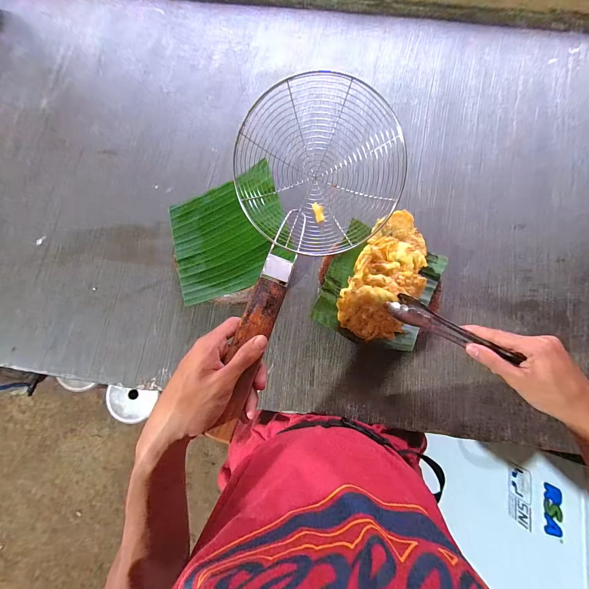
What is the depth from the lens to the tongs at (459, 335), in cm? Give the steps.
Edge pixels: (391, 302), (519, 366)
Real span across the line of sight ≈ 19.1 cm
Apparent span = √((519 − 391)² + (366 − 302)²) = 143 px
Focal length ≈ 290 px
Depth = focal length × real span / apparent span = 290 × 19.1 / 143 = 38.7 cm
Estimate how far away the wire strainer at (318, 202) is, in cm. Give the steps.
Edge pixels: (263, 93), (230, 440)
Real span across the line of sight ≈ 41.3 cm
Apparent span = √((263 − 230)² + (440 − 93)²) = 349 px
Depth = focal length × real span / apparent span = 290 × 41.3 / 349 = 34.3 cm
